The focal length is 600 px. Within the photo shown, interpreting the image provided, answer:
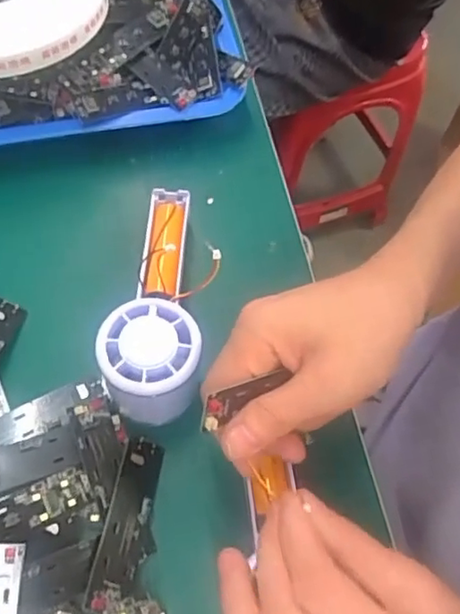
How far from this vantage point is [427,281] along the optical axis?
0.33 m

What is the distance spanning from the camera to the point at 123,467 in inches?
13.62

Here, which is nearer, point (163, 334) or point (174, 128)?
point (163, 334)

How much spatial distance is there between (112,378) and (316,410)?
0.349 feet

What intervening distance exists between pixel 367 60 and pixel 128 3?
1.635 ft

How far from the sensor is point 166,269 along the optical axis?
36.7 centimetres

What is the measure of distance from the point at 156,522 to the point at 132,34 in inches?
13.28

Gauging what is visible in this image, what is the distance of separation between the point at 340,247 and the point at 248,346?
1.12 m

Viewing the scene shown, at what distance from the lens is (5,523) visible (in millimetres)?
317

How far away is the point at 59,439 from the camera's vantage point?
1.143ft

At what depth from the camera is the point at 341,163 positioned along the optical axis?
134.3 centimetres

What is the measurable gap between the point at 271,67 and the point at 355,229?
637 mm

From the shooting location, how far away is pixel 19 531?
0.32 metres

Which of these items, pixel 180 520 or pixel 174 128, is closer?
pixel 180 520

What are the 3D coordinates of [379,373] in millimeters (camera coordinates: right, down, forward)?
(71, 31, 297)

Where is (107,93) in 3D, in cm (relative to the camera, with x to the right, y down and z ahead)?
(-8.9, -15.5, 42.2)

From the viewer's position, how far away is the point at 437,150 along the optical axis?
151.5 centimetres

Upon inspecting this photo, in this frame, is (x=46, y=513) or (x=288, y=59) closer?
(x=46, y=513)

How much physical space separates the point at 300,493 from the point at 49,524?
0.14 m

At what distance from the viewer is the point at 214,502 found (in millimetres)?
366

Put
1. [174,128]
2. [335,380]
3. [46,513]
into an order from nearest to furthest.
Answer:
1. [335,380]
2. [46,513]
3. [174,128]

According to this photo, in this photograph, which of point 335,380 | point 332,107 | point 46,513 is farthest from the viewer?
point 332,107

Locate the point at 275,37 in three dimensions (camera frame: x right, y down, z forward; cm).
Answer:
(6.0, -36.3, 78.9)
